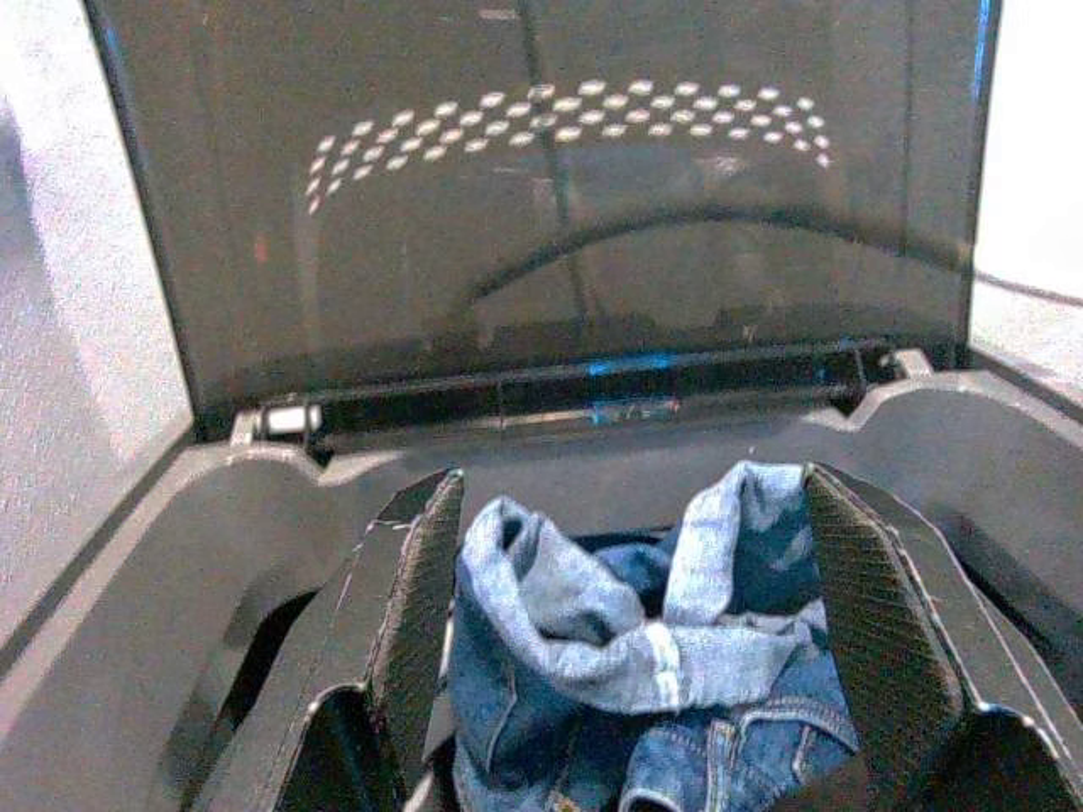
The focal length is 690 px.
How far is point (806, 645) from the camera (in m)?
0.353
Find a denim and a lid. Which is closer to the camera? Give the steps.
Denim: at (637, 672), depth ≈ 31.5 cm
Lid: at (384, 186), depth ≈ 35.2 cm
Comparison: 31.5 < 35.2
Closer: denim
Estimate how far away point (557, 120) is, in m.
0.346
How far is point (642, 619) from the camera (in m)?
0.349
